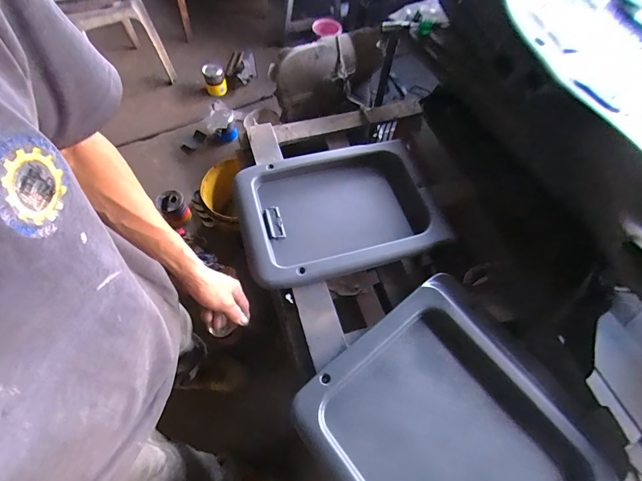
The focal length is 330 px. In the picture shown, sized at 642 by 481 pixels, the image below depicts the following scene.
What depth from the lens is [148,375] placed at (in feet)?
1.30

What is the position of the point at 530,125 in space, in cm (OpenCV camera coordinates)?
(42.9, -23.5, 68.2)

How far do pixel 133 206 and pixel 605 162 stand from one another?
0.75 meters

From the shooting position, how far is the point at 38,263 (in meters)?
0.21

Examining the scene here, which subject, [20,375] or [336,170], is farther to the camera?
[336,170]

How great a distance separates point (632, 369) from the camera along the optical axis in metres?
0.96

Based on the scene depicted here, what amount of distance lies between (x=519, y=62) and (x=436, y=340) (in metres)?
0.56

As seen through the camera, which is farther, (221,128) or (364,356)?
(221,128)

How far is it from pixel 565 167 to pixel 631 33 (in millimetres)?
476

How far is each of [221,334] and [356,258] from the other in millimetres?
626

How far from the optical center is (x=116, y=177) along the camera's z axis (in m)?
0.38

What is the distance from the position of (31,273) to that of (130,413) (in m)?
0.26

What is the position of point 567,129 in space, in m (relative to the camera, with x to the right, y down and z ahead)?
(0.459, -0.207, 0.622)

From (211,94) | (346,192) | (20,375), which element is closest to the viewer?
(20,375)

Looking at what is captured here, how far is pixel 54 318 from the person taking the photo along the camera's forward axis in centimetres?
23.8

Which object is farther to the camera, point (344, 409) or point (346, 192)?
point (346, 192)

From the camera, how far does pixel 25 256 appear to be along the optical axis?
19.6 cm

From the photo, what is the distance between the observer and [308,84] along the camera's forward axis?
984 mm

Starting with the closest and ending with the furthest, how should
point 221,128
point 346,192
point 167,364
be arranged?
1. point 167,364
2. point 346,192
3. point 221,128

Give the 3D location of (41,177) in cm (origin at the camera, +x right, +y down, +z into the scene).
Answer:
(-17.2, -3.8, 20.5)

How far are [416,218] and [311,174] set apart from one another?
0.843ft

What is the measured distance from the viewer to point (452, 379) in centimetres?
57.2

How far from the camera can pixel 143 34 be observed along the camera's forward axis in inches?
60.59
